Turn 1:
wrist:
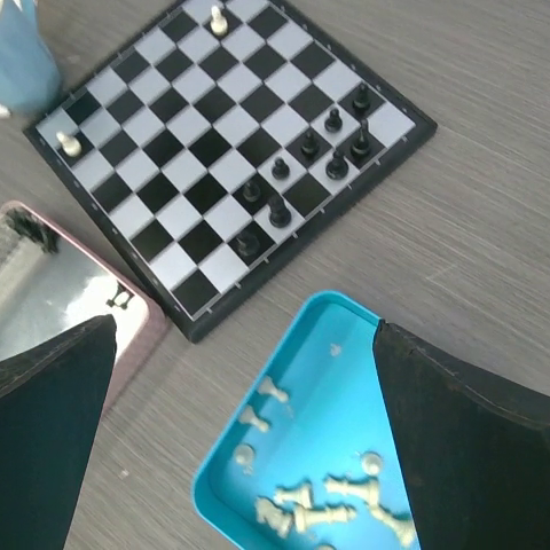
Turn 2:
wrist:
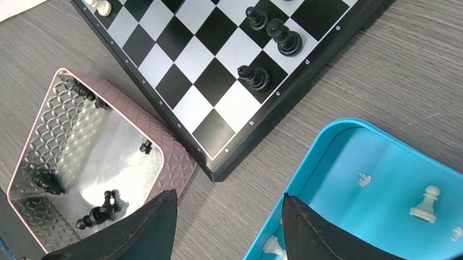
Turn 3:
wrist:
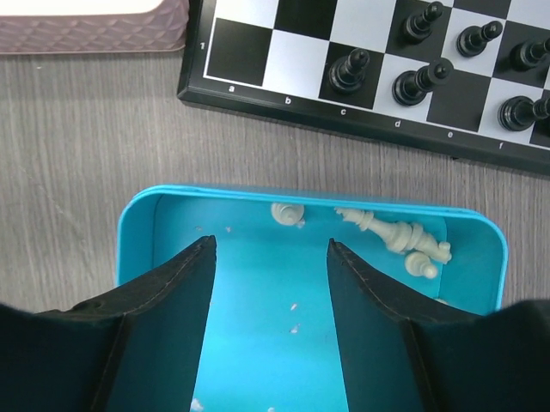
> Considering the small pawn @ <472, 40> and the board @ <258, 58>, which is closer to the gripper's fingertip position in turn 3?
the board
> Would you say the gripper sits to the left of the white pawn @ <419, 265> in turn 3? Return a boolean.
true
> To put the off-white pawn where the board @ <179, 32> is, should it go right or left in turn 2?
left
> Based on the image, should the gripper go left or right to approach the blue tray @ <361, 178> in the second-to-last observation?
right
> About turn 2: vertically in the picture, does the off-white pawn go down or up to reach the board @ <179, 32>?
up
